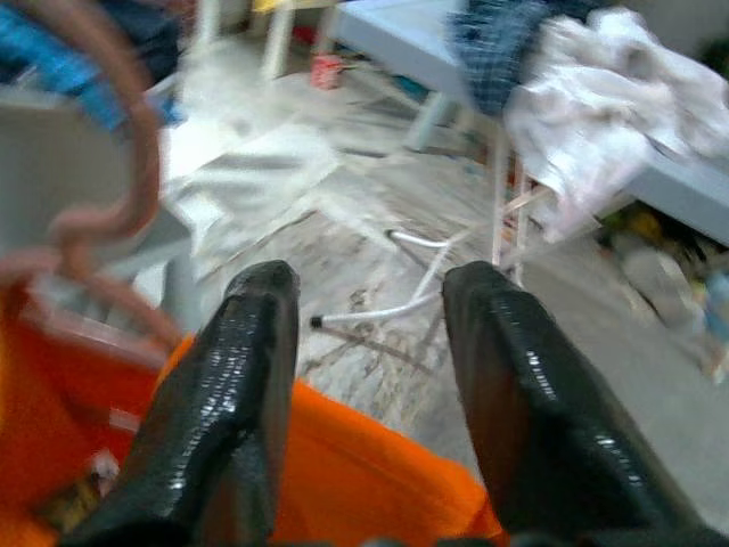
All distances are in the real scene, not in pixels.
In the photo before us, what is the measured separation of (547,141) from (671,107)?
20.2 centimetres

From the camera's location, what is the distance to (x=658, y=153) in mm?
598

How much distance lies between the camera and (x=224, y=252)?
119.1 cm

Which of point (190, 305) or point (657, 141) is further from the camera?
point (190, 305)

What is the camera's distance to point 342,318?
3.598 ft

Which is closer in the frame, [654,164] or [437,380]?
[654,164]

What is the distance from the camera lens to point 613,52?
0.603m

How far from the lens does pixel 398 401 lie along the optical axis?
3.392 feet

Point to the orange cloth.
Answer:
(352, 478)

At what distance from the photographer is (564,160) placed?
1.800ft

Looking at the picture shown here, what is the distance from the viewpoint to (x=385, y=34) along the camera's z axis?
2.026 ft

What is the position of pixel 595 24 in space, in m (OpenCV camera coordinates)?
(0.325, -0.343, 0.648)

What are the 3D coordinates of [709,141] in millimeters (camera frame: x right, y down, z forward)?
(464, -170, 621)

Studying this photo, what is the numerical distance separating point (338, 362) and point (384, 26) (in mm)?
702

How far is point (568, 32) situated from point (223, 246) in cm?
89.9

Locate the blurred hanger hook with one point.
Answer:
(145,160)

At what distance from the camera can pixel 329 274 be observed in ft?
4.107

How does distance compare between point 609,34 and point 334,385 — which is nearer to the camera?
point 609,34

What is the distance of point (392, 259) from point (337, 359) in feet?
1.369
